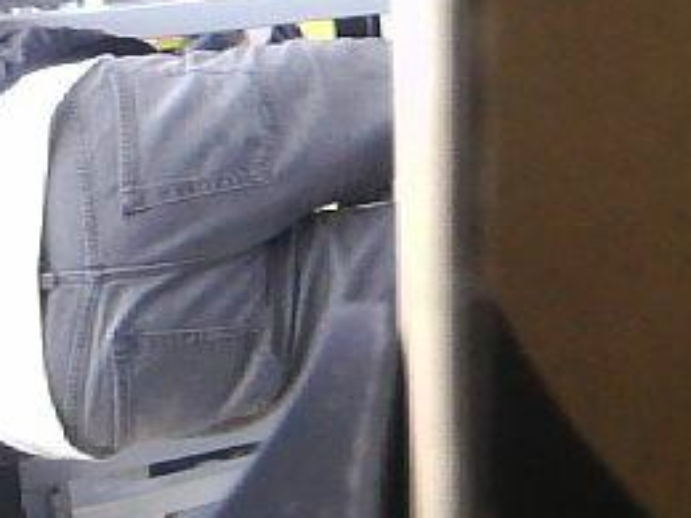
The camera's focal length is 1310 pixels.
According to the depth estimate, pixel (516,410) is 9.7 centimeters from the camera.
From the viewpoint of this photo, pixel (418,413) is 10.4 centimeters away.
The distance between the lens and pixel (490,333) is 10.8 centimeters.
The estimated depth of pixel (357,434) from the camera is 9.4 centimeters.
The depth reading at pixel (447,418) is 9.5 centimeters.
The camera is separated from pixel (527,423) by 9.5 centimeters.
